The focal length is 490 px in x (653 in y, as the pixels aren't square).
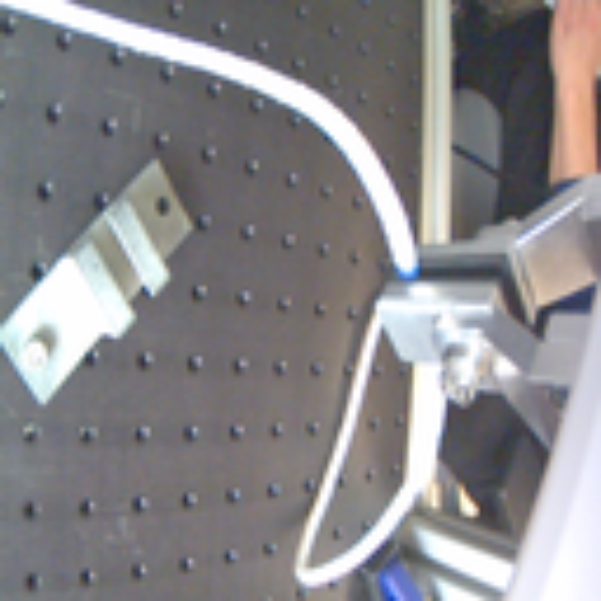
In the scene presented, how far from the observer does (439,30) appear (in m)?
0.349

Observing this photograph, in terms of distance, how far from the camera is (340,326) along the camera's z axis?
279 millimetres

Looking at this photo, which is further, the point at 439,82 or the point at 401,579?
the point at 439,82

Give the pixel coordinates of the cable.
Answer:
(368, 161)

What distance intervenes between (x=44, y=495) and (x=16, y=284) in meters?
0.066

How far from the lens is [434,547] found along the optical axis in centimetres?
30.8

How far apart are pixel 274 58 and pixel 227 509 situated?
0.175 metres

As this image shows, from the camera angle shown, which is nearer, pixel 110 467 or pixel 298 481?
pixel 110 467

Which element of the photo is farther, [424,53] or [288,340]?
[424,53]

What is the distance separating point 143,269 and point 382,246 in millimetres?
164

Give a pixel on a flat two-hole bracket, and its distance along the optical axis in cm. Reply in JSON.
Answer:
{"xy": [91, 279], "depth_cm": 16.6}

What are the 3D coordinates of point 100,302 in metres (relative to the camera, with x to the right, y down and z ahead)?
(-0.071, 0.001, 0.169)

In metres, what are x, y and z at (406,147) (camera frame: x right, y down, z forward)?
(0.072, -0.075, 0.313)

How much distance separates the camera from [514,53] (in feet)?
2.994

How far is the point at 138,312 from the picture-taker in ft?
0.674

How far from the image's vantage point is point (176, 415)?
217mm

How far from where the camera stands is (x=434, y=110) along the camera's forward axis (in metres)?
0.342

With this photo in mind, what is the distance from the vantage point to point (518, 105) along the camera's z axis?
0.870m

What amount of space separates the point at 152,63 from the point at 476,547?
0.929ft
